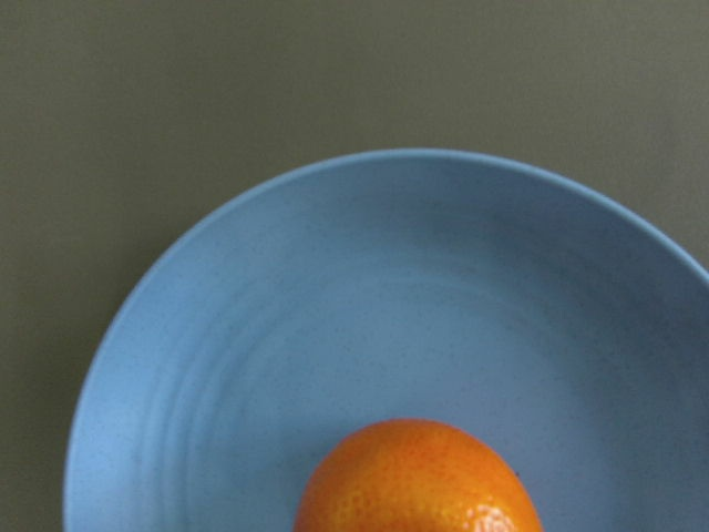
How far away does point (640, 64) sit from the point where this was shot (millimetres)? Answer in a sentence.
Along the camera's viewing axis, point (640, 64) is 175 mm out.
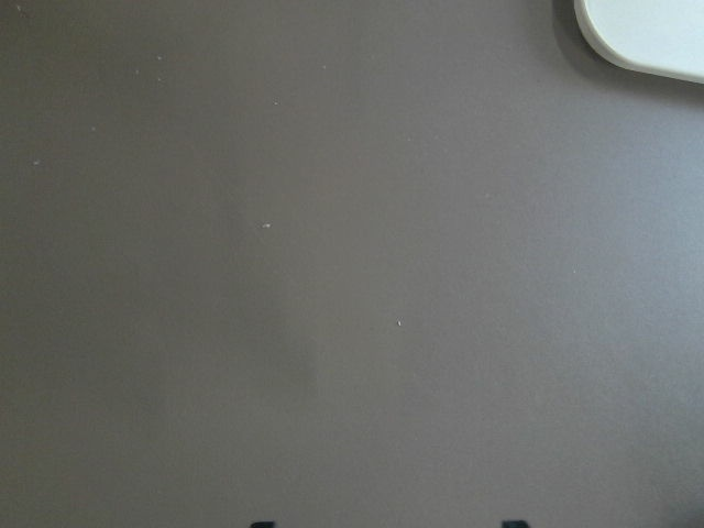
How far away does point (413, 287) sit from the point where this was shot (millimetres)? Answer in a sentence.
Along the camera's viewing axis, point (413, 287) is 238 mm out.
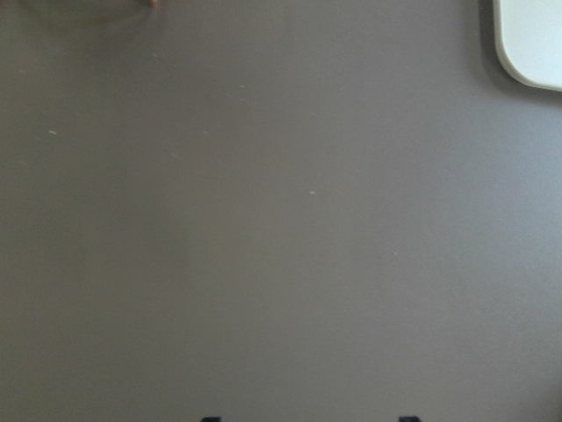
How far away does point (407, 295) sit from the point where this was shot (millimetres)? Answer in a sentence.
Along the camera's viewing axis, point (407, 295) is 294 mm out.
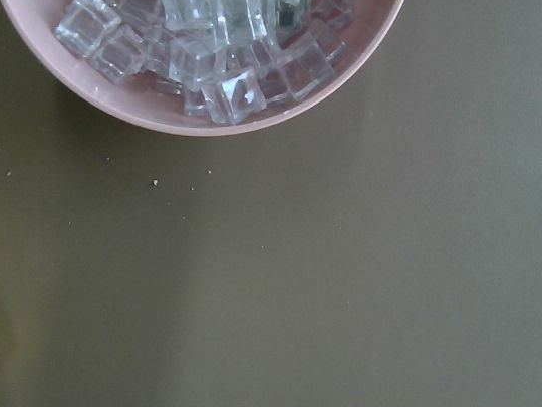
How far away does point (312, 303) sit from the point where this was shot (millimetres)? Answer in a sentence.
Along the camera's viewing axis, point (312, 303) is 323 mm out.
